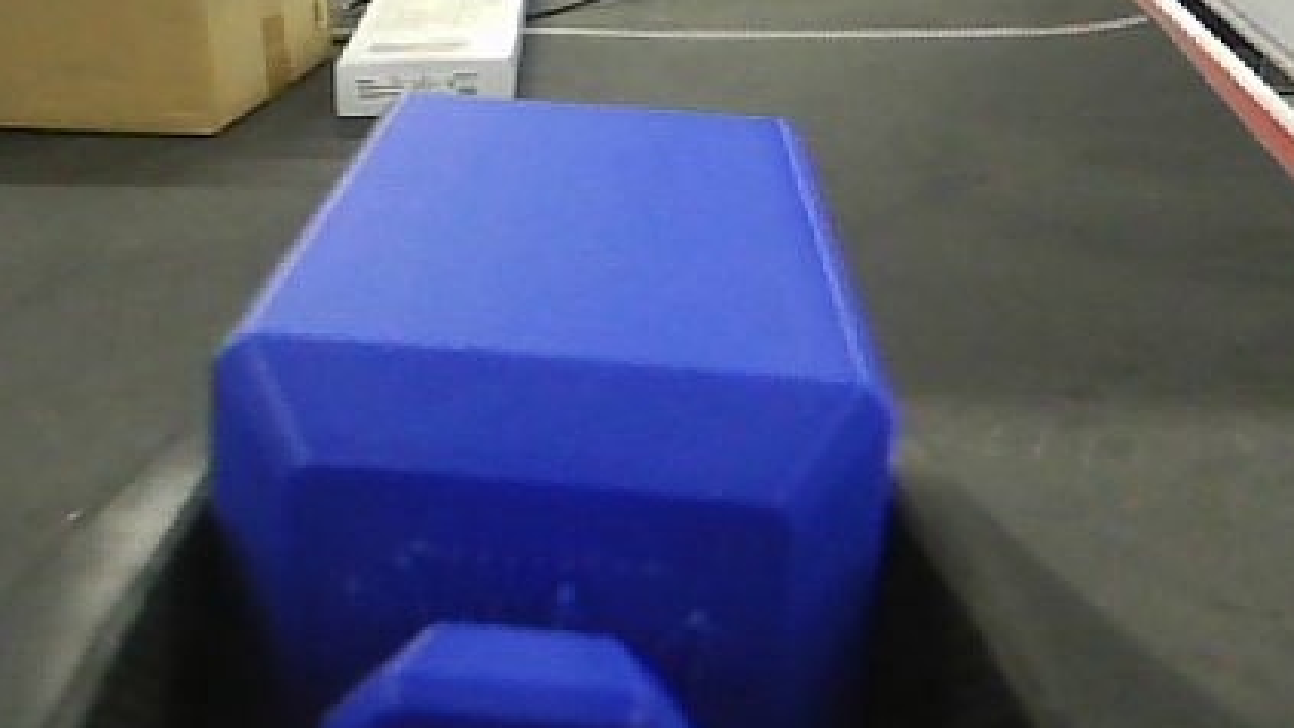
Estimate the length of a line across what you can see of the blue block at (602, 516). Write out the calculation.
Physical size ~ 4.3 cm
Endpoints: (217, 481), (875, 541)
Size in pixels = sqrt((875 - 217)**2 + (541 - 481)**2) = 661 px
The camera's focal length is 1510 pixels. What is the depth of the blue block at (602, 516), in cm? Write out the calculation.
Distance = focal length * physical size / size in pixels = 1510 * 4.3 / 661 = 9.8 cm
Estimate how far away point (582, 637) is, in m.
0.090
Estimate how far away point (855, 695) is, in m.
0.104
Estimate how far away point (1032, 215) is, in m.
0.928
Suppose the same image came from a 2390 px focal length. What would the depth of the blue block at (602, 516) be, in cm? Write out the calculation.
Distance = focal length * physical size / size in pixels = 2390 * 4.3 / 661 = 15.5 cm
